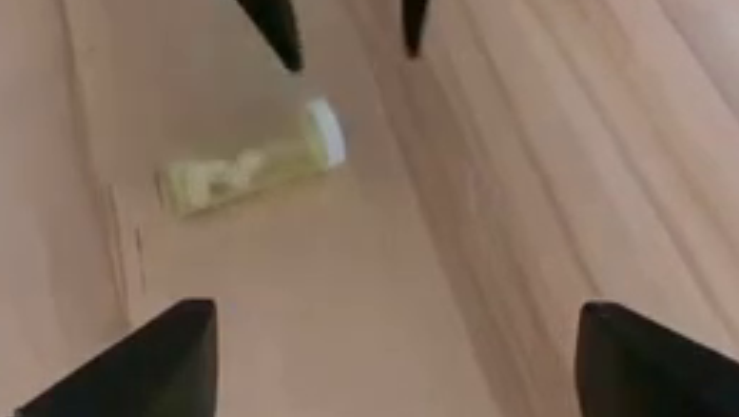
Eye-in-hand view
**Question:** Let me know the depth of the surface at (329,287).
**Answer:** roughly 31.8 cm

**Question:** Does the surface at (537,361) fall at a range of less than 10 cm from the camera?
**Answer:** nope

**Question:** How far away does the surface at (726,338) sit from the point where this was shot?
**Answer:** roughly 32.9 cm

